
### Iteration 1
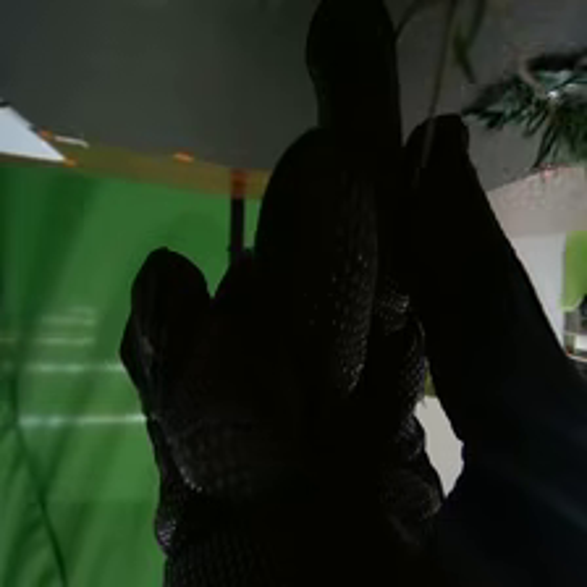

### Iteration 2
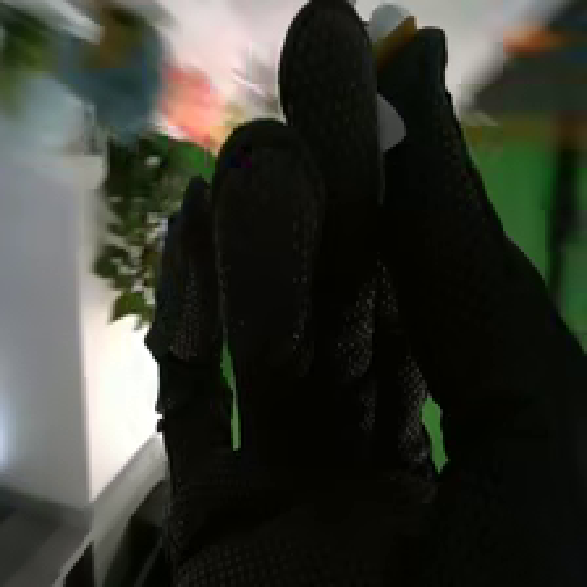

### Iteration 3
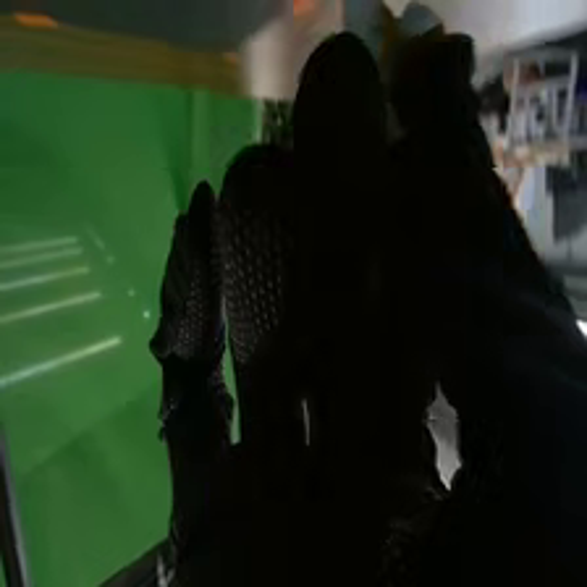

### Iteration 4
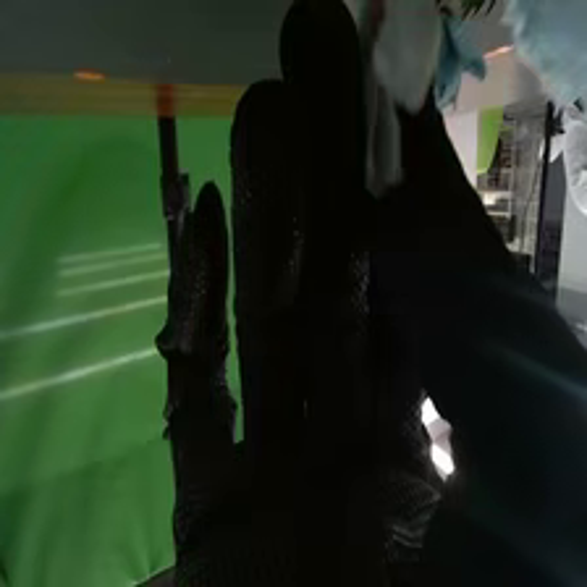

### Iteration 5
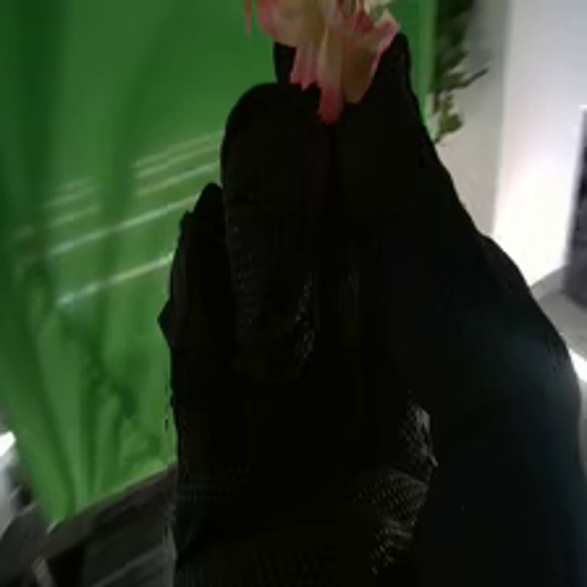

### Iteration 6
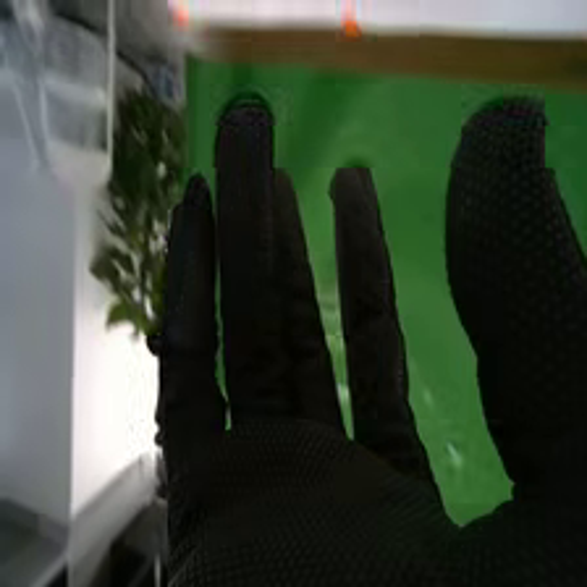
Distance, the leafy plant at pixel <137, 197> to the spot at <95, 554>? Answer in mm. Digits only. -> 2047
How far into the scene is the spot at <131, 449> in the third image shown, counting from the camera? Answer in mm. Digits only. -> 1255
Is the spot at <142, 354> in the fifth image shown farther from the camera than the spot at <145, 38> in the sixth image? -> Nope.
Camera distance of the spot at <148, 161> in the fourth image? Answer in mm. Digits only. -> 1140
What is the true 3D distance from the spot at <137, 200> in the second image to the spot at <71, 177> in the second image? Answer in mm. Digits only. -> 478
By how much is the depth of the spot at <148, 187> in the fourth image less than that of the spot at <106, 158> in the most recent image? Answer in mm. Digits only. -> 1104
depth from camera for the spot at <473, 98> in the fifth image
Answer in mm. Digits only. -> 2298
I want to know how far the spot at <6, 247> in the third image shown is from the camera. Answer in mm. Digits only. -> 943
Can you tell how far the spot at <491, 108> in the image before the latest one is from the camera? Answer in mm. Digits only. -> 2294
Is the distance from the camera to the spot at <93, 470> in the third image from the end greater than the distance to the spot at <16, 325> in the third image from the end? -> Yep.
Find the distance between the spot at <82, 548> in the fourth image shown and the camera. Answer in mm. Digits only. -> 1145
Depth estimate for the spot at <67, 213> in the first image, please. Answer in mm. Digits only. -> 1126
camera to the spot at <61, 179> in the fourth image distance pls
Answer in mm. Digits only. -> 1018
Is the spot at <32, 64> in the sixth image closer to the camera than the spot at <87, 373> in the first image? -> Nope.
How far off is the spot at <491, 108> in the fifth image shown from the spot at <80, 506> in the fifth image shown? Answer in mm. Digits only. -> 2972
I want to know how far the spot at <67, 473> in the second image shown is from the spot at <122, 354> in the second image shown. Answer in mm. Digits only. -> 737
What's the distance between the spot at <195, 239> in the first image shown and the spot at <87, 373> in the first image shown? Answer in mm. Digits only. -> 507
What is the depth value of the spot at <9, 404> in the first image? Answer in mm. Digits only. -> 1081
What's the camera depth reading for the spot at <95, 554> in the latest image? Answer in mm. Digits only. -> 2887
